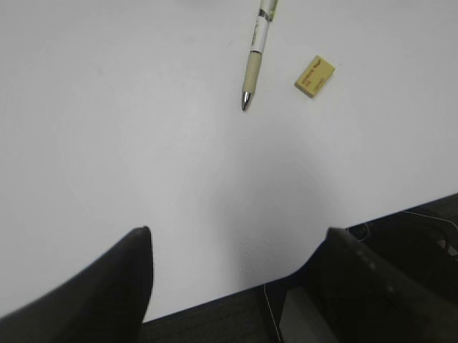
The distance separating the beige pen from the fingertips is 220 mm.
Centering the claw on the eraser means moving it 67 mm to the right and 35 mm up.
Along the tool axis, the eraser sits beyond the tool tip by 202 mm.
